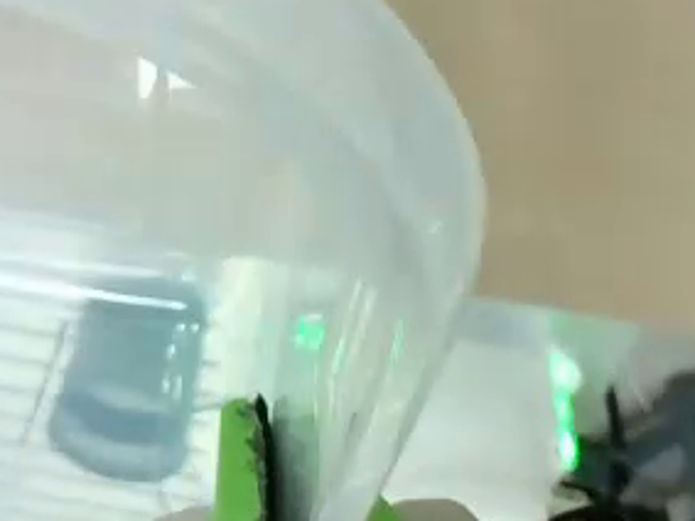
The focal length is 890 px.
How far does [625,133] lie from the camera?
0.941 ft

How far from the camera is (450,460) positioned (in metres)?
0.414

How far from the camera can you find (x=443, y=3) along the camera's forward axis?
259 mm

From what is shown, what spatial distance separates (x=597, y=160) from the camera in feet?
0.963

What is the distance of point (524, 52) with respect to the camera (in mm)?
270

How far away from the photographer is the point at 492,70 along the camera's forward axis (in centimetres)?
27.3

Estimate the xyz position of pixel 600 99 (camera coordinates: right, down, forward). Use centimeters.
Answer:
(8.3, -5.2, 27.9)

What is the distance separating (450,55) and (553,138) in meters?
0.047

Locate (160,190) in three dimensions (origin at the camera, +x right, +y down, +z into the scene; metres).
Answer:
(-0.056, -0.021, 0.266)

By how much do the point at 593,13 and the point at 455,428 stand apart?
0.744 feet

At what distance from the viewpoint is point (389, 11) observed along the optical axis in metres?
0.253

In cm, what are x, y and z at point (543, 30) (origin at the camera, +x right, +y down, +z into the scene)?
(6.1, -7.0, 26.5)

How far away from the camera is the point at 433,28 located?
10.41 inches

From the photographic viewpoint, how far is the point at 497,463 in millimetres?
421
